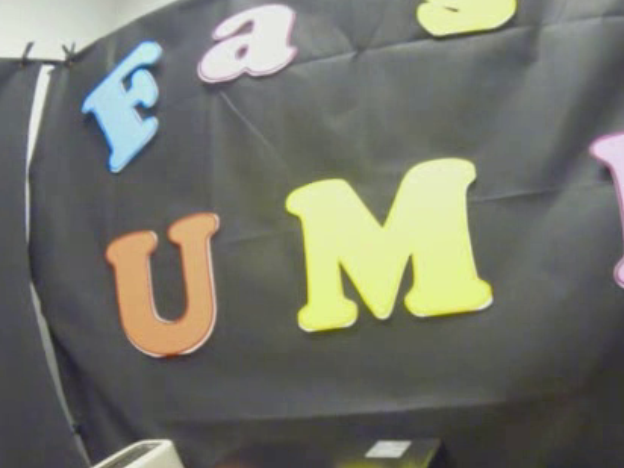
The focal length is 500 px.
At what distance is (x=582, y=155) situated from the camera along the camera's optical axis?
74.8 cm

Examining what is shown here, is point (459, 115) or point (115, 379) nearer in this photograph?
point (459, 115)

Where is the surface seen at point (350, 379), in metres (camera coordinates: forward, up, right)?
(0.872, -0.307, 0.067)

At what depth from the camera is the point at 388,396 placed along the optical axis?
83.6 centimetres

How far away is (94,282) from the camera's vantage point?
1.19 metres

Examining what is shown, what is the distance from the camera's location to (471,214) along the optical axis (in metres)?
0.83

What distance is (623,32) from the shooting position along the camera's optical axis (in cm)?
73.4

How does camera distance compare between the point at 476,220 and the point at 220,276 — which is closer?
the point at 476,220

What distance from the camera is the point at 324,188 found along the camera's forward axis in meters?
0.95

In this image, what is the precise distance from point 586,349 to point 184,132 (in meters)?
1.00

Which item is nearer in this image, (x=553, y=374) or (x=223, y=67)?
(x=553, y=374)

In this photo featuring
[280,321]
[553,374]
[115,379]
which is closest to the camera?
[553,374]

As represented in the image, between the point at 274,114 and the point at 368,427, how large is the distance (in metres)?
0.74

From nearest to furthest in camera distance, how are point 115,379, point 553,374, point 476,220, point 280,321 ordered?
point 553,374
point 476,220
point 280,321
point 115,379

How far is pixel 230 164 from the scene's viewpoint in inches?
40.90

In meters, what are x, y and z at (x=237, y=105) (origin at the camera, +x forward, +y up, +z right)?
(1.058, 0.329, -0.184)

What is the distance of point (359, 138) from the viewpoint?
94.6 cm

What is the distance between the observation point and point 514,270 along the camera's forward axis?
77.4 centimetres

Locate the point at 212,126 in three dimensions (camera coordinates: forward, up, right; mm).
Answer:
(1076, 281, -237)

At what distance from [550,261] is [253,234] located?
1.899 ft

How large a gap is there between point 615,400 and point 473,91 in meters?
0.70

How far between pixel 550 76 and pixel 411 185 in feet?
1.17

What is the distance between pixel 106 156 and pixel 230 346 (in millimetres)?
683
